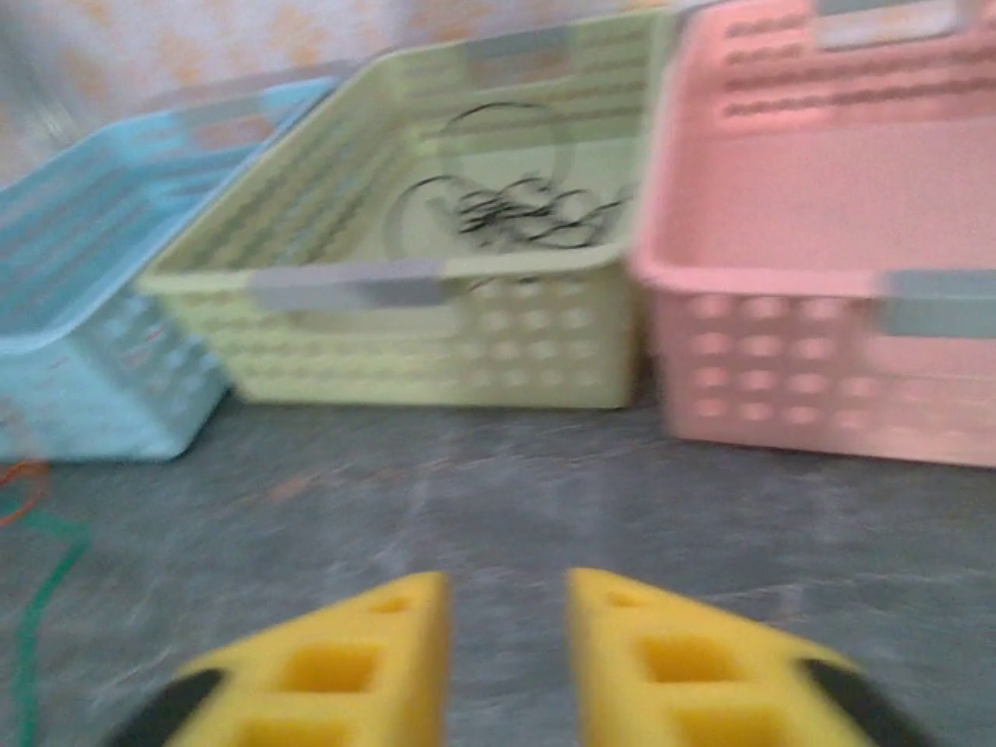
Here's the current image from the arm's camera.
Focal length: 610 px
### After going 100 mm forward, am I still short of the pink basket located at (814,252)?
yes

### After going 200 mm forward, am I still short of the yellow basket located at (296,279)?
no

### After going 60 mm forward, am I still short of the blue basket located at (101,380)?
yes

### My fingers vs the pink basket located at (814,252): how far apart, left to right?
151 mm to the right

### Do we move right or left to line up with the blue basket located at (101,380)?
left

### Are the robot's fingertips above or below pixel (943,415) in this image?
below

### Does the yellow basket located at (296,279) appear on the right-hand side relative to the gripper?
no

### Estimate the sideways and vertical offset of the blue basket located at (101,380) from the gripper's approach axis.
164 mm to the left, 39 mm down

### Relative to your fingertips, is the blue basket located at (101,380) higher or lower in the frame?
higher

